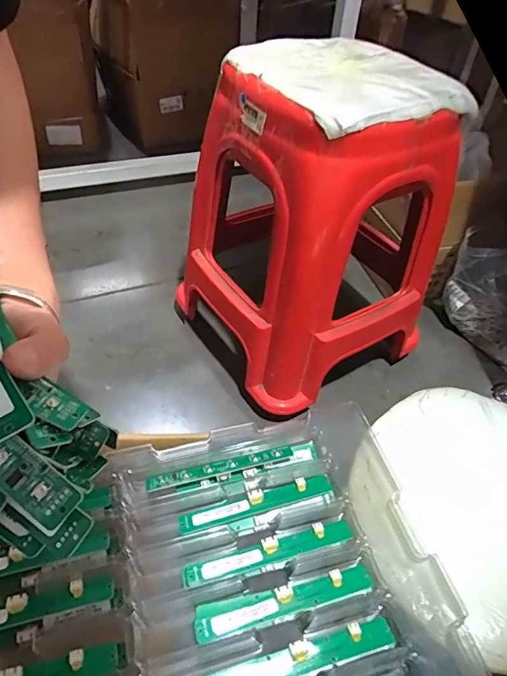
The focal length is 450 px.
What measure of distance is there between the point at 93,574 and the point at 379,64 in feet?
2.306

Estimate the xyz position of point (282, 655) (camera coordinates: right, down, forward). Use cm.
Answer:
(2.1, 23.0, 32.9)

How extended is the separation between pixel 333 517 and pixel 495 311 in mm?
816

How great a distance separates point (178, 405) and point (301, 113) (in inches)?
22.37

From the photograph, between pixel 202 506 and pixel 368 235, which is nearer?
pixel 202 506

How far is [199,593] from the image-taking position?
356mm

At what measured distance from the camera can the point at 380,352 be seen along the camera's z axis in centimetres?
101.3

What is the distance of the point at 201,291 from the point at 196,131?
0.887m

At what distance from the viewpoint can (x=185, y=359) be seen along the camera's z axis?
937 mm

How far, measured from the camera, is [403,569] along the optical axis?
0.394 metres

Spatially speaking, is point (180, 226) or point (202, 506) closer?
point (202, 506)

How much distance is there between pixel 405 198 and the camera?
94.1 cm

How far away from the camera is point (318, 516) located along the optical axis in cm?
39.7

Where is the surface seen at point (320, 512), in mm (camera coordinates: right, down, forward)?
(59, 154, 401)

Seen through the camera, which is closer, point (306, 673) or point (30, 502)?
point (30, 502)

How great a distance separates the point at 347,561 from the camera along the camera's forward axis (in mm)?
366

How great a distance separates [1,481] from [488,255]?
37.17 inches

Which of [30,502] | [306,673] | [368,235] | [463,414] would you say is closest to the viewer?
[30,502]

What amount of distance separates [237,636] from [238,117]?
0.599 meters

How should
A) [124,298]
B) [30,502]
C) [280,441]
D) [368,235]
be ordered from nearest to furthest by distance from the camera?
[30,502] < [280,441] < [368,235] < [124,298]

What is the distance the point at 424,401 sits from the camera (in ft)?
1.712

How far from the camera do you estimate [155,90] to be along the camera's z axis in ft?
5.063

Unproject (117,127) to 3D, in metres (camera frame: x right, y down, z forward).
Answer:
(-0.503, -0.780, 1.681)
